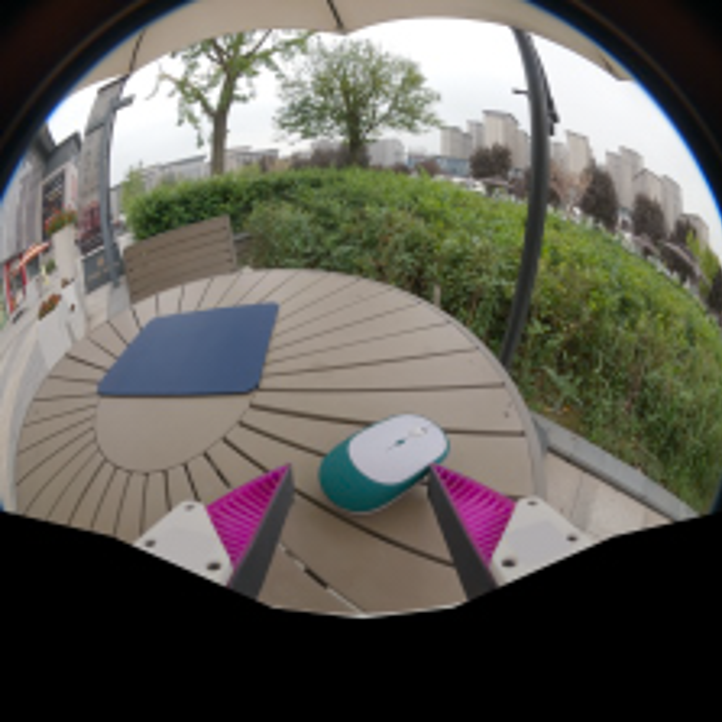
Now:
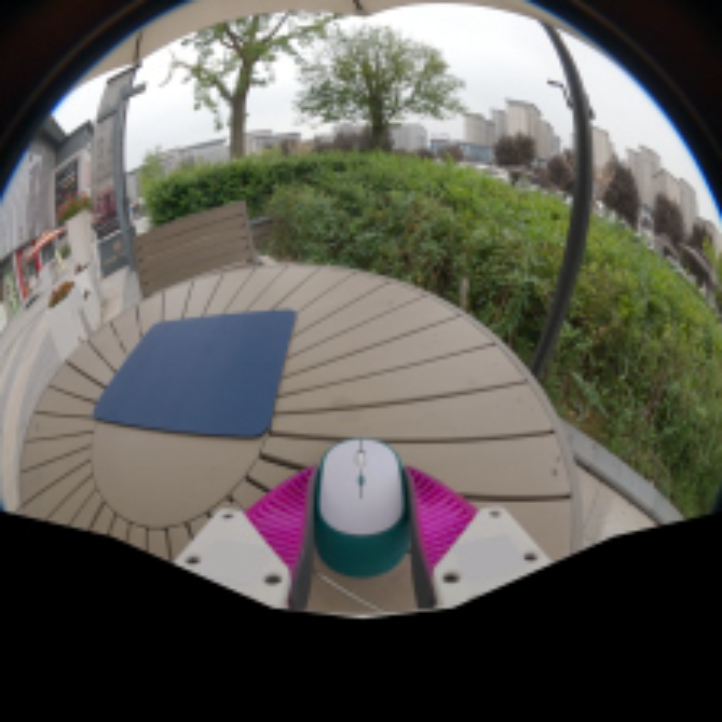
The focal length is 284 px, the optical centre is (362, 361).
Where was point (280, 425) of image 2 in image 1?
[266, 384]
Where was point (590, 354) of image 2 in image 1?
[564, 351]
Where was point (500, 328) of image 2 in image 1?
[472, 332]
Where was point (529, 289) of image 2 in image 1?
[499, 292]
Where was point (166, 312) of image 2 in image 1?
[161, 310]
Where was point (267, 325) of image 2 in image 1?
[254, 314]
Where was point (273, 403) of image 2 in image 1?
[260, 369]
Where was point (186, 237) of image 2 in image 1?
[173, 249]
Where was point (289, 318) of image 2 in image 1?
[273, 309]
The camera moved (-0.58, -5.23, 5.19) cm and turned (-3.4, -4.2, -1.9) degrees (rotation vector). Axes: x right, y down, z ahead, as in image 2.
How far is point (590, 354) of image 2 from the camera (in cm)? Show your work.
Same point in image 1: (564, 351)
Lens distortion: too large to triangulate
Estimated depth ≈ 101.0 cm
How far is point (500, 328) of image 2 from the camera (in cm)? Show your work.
Same point in image 1: (472, 332)
Lens distortion: too large to triangulate
Estimated depth ≈ 131.8 cm
